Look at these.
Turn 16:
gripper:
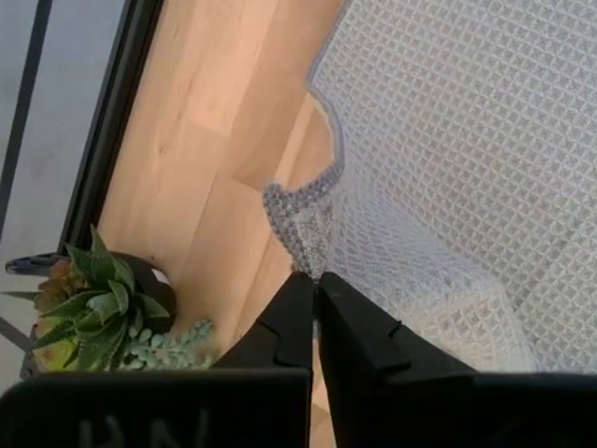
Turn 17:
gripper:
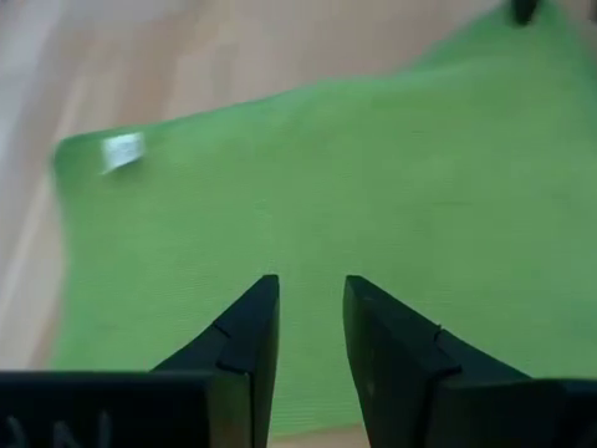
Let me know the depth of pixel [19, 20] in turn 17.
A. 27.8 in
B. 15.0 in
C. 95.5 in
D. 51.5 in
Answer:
B. 15.0 in
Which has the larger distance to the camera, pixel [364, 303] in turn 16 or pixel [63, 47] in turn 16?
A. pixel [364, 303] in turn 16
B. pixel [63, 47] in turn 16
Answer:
B. pixel [63, 47] in turn 16
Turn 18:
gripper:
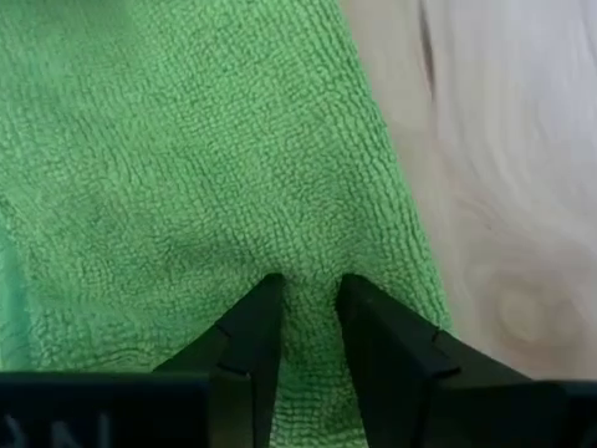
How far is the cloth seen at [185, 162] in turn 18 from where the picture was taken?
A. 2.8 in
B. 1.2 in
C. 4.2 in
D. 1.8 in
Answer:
C. 4.2 in
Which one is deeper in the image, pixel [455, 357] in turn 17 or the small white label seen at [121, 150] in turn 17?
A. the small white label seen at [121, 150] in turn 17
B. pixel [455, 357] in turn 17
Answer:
A. the small white label seen at [121, 150] in turn 17
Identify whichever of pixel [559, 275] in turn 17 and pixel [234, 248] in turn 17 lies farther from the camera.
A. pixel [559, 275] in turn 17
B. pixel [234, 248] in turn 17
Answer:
B. pixel [234, 248] in turn 17
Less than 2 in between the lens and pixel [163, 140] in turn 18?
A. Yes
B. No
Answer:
B. No
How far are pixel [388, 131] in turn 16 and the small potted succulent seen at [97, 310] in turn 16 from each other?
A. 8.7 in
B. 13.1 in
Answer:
A. 8.7 in
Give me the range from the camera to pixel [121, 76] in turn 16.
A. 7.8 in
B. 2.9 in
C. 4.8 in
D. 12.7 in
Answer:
D. 12.7 in
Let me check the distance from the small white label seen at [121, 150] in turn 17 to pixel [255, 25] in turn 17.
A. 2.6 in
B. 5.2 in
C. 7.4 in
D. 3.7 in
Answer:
B. 5.2 in
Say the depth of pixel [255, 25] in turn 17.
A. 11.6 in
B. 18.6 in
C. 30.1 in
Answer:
A. 11.6 in
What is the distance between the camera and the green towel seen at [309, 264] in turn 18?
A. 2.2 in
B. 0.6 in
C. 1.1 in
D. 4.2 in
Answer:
D. 4.2 in
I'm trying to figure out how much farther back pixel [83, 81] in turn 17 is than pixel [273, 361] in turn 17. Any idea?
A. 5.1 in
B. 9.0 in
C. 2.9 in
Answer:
B. 9.0 in
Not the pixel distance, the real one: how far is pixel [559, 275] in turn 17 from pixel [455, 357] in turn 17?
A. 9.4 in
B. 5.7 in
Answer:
B. 5.7 in
